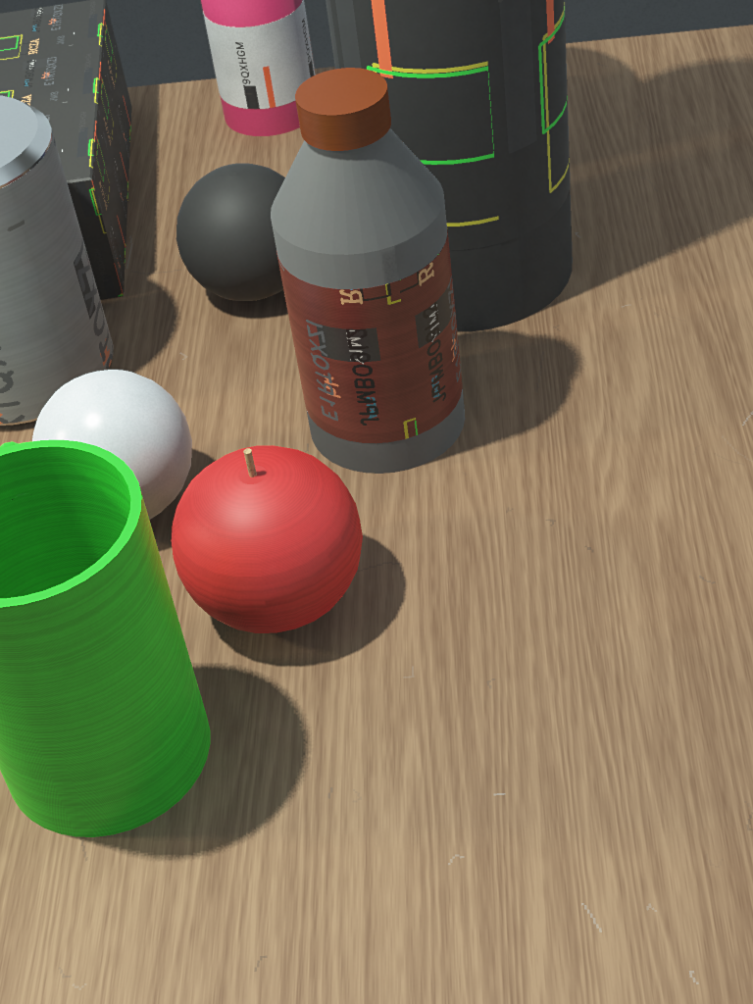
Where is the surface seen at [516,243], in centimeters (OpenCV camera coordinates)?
(5.4, -10.1, 61.8)

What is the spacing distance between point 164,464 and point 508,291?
0.166m

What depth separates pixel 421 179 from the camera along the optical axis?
1.731ft

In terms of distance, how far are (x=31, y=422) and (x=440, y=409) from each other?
0.167 metres

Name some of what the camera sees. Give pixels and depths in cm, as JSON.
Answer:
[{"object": "bottle", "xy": [368, 281], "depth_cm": 52.7}]

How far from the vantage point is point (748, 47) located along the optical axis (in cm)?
78.2

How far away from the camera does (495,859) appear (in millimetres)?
460

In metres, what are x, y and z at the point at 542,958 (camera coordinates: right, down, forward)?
(0.046, 0.125, 0.435)

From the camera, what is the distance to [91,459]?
17.88 inches

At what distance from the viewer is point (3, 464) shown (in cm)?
45.8

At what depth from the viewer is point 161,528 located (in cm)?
57.7

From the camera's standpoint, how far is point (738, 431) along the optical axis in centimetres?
58.1

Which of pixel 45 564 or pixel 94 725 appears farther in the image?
pixel 45 564

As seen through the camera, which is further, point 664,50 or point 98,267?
point 664,50

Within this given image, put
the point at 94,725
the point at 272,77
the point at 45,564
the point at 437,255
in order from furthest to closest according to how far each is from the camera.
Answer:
1. the point at 272,77
2. the point at 437,255
3. the point at 45,564
4. the point at 94,725

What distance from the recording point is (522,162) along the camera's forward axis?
0.596 meters

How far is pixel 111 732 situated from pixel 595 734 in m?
0.148

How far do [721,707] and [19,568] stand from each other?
22.0 centimetres
